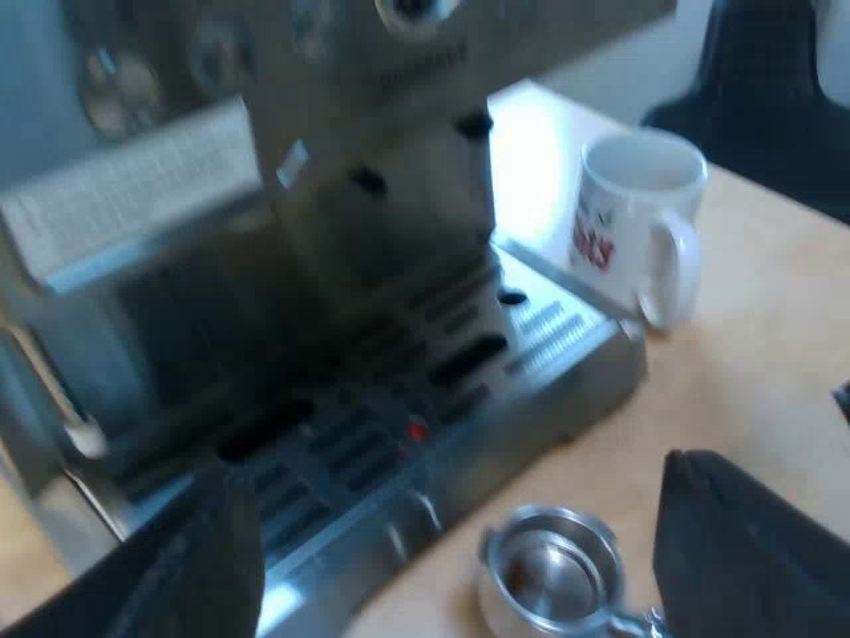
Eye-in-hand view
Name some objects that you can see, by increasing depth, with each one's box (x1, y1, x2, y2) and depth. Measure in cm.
1. metal portafilter: [478, 506, 671, 638]; 36.9 cm
2. silver espresso machine: [0, 0, 675, 635]; 40.1 cm
3. white mug: [570, 129, 708, 330]; 52.1 cm
4. black chair: [643, 0, 850, 223]; 119.1 cm

